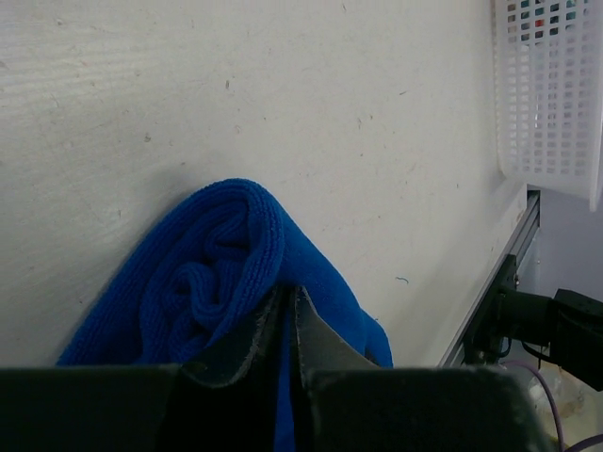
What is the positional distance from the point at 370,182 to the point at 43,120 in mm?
186

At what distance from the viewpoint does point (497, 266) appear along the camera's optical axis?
1.685 ft

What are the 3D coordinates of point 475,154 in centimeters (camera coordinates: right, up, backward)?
(18.6, 8.2, -40.5)

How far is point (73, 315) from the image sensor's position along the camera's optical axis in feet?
0.396

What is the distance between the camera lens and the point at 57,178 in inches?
4.47

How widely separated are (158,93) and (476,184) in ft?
1.232

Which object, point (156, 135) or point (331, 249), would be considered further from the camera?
point (331, 249)

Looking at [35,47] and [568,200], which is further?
[568,200]

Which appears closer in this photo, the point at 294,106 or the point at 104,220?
the point at 104,220

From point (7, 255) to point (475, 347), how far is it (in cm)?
45.5

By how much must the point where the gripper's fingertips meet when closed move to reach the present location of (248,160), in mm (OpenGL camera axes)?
(-19, 56, -21)

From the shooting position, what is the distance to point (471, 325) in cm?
43.7

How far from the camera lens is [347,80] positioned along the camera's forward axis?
0.220 m

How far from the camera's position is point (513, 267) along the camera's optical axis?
0.550 metres

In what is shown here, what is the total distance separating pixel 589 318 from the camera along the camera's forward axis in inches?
15.75

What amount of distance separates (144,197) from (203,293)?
0.042 metres

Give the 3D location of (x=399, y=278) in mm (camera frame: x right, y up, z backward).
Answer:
(73, -40, -295)

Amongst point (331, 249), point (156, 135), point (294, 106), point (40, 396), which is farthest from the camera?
point (331, 249)

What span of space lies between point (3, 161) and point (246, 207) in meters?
0.074

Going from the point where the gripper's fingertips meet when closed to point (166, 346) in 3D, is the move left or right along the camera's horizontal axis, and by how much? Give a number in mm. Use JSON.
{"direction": "left", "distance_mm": 42}

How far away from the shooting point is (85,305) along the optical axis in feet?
0.403

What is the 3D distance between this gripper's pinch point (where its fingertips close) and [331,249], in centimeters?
8.0

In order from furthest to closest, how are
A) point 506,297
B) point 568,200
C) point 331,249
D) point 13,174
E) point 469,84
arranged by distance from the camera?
point 568,200, point 506,297, point 469,84, point 331,249, point 13,174

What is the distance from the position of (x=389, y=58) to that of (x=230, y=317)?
21.6cm

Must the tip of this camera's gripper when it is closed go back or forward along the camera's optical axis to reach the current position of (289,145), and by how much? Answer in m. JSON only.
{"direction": "forward", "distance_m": 0.040}

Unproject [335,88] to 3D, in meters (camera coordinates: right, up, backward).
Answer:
(0.016, 0.082, -0.213)

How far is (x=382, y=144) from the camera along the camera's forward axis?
25.7cm
